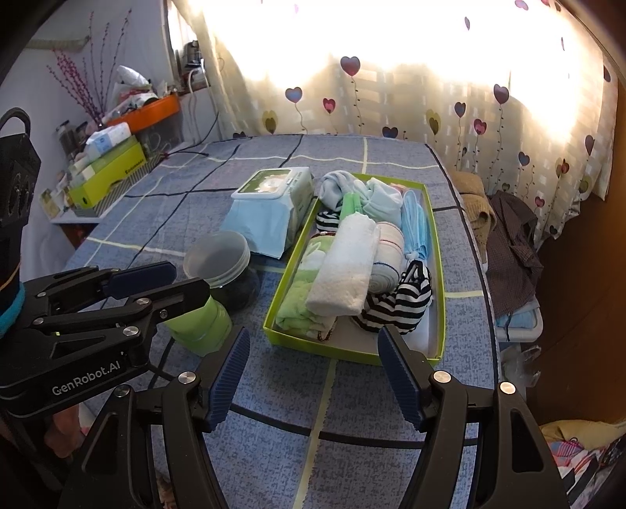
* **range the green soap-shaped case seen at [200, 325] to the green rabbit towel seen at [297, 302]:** 85mm
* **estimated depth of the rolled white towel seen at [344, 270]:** 187mm
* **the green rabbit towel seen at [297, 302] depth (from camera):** 204mm
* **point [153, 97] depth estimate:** 528mm
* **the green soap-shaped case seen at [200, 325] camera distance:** 174mm
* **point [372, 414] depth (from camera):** 165mm
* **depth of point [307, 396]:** 180mm
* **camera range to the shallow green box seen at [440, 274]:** 213mm
